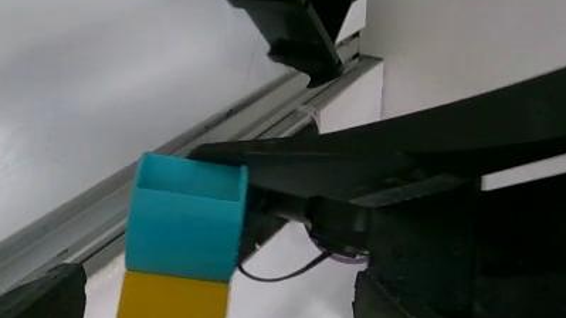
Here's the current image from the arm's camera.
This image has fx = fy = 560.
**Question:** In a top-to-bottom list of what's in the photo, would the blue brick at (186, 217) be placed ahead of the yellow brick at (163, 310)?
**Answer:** yes

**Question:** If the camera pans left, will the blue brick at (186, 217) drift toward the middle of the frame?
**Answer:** yes

